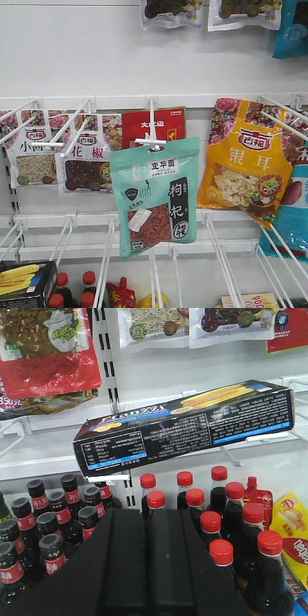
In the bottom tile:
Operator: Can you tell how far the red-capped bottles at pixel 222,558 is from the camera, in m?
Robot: 0.443 m
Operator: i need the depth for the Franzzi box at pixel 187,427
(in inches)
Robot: 10.7 in
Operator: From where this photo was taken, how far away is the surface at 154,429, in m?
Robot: 0.272 m
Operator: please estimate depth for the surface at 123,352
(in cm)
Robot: 57.2 cm
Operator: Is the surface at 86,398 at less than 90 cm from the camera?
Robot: yes
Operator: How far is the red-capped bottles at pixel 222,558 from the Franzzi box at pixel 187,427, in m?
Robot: 0.244 m
